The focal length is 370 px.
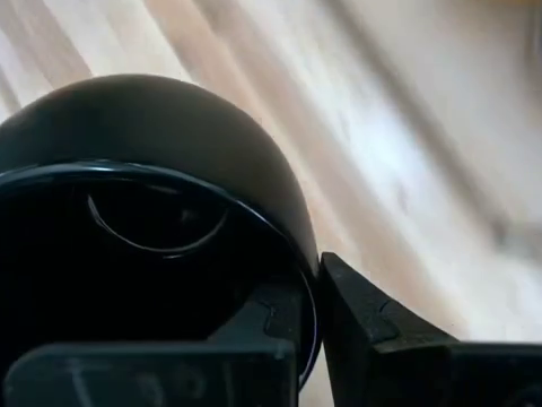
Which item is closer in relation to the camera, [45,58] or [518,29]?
[518,29]

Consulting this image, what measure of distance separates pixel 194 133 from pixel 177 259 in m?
0.088

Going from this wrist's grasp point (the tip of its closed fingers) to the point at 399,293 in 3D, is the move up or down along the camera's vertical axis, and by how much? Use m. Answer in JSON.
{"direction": "down", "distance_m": 0.060}

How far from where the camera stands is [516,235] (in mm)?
302

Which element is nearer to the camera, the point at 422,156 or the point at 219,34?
the point at 422,156

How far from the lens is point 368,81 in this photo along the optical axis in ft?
1.091

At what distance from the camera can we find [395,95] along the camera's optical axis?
32.7cm

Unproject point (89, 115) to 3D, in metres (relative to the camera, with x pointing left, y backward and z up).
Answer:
(0.041, -0.084, 0.020)

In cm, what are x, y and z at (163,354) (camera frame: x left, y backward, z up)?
(1.0, -3.4, -1.4)

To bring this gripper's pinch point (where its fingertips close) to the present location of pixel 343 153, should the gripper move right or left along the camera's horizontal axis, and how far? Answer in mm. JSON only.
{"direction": "right", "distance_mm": 55}

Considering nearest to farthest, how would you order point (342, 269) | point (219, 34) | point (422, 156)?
point (342, 269) → point (422, 156) → point (219, 34)

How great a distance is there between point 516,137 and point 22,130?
1.029 ft

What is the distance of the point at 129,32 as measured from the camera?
0.388m

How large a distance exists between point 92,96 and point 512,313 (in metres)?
0.347

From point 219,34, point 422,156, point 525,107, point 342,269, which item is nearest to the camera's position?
point 342,269

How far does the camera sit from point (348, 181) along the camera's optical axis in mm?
333

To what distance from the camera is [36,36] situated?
413 millimetres

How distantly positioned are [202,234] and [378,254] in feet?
0.691

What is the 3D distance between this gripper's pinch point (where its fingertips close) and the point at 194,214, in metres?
0.067

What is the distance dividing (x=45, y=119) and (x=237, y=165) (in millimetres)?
46

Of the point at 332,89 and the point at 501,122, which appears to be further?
the point at 332,89

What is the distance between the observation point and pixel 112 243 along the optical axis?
0.155 meters

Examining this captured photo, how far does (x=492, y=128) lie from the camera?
0.281 m

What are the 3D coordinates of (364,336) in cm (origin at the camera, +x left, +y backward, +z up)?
(-1.6, -6.1, -2.2)

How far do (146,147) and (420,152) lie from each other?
29.4cm

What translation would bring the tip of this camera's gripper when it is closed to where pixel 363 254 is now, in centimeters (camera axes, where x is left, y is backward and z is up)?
(-7.1, -21.9, -2.7)

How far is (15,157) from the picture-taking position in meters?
0.074
